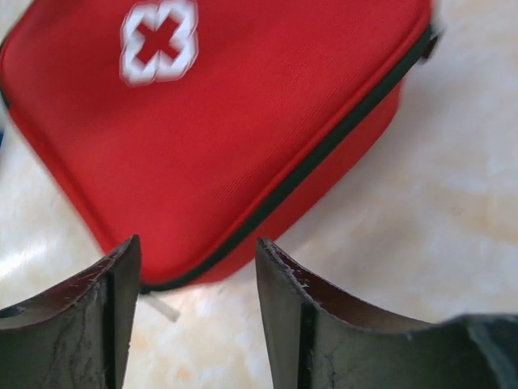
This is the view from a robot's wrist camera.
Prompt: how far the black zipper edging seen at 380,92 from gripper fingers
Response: 11.5 cm

